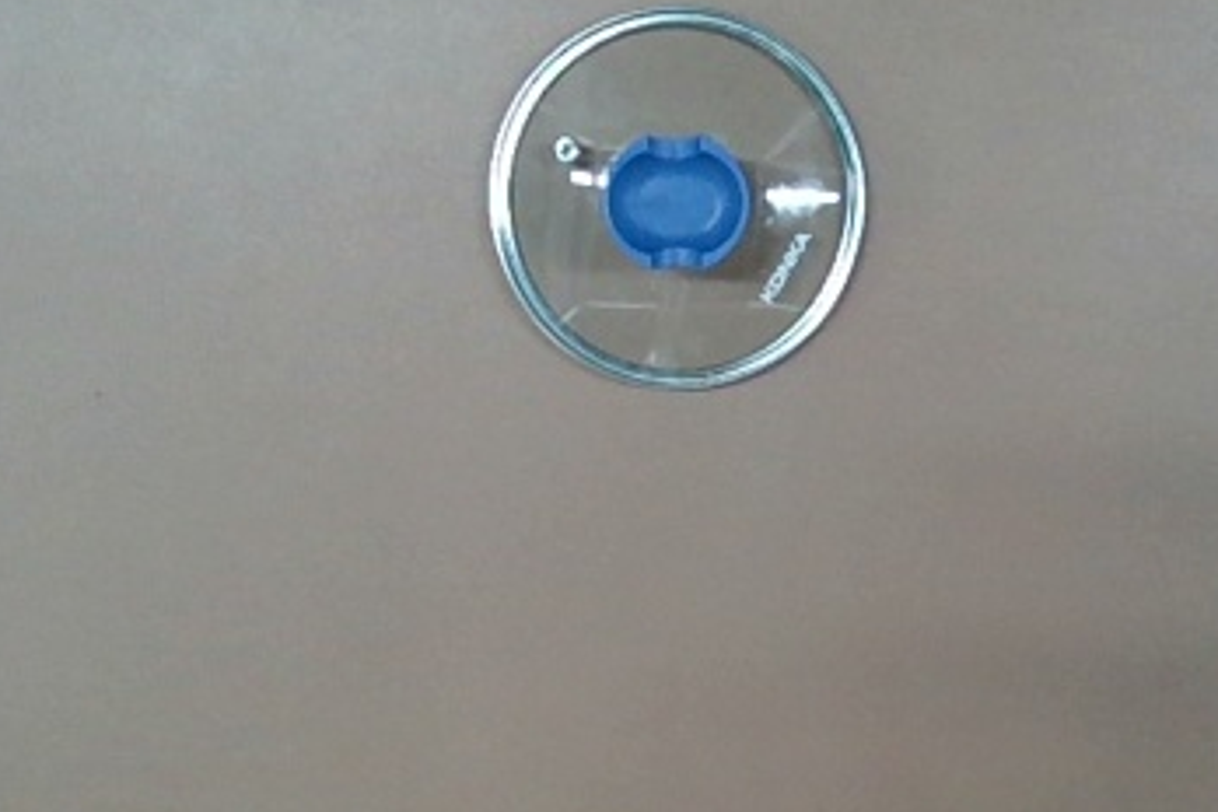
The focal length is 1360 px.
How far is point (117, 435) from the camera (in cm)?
64.7
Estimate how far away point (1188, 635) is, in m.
0.687
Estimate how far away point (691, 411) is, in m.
0.654
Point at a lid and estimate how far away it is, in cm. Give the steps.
Pixel: (677, 201)
Endpoints: (677, 12), (677, 386)
Size in pixels = 386 - 12 = 374 px
Real size: about 17.0 cm
Distance = focal length * real size / size in pixels = 1360 * 17.0 / 374 = 61.8 cm
